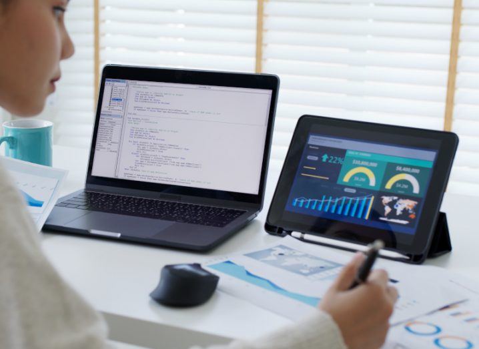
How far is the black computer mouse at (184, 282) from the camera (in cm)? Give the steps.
Endpoints: (150, 292), (214, 292)
Actual size ≈ 8.9 cm
Size in pixels = 214 - 150 = 64 px
Focal length ≈ 620 px
Depth = focal length * actual size / size in pixels = 620 * 8.9 / 64 = 86.2 cm
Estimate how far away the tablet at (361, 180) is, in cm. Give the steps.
Endpoints: (264, 224), (452, 247)
Actual size ≈ 33.7 cm
Size in pixels = sqrt((452 - 264)^2 + (247 - 224)^2) = 189 px
Depth = focal length * actual size / size in pixels = 620 * 33.7 / 189 = 110.6 cm
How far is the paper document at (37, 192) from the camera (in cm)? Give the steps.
Endpoints: (0, 159), (67, 174)
Actual size ≈ 13.5 cm
Size in pixels = sqrt((67 - 0)^2 + (174 - 159)^2) = 69 px
Depth = focal length * actual size / size in pixels = 620 * 13.5 / 69 = 121.3 cm
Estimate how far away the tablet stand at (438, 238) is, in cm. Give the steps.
Endpoints: (444, 212), (430, 259)
Actual size ≈ 8.3 cm
Size in pixels = sqrt((444 - 430)^2 + (259 - 212)^2) = 49 px
Depth = focal length * actual size / size in pixels = 620 * 8.3 / 49 = 105.0 cm
